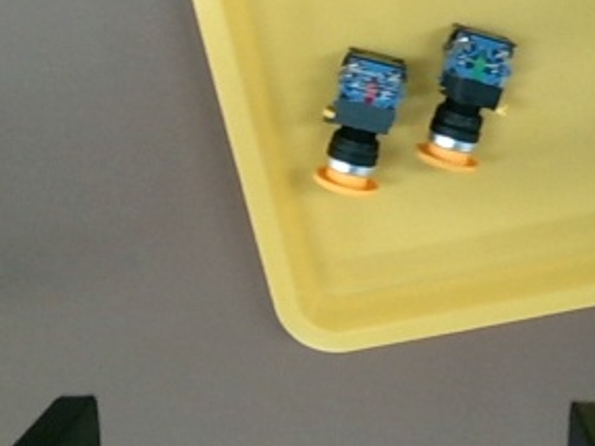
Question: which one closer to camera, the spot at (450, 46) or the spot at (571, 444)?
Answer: The spot at (571, 444)

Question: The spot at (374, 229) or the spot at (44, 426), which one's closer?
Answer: The spot at (44, 426)

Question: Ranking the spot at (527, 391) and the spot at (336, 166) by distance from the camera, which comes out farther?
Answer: The spot at (527, 391)

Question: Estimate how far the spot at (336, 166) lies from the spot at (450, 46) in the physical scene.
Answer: About 95 mm

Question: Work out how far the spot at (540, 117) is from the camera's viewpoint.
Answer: About 465 mm

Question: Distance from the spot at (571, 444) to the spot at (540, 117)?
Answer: About 348 mm

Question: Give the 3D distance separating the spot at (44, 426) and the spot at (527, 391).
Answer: About 448 mm

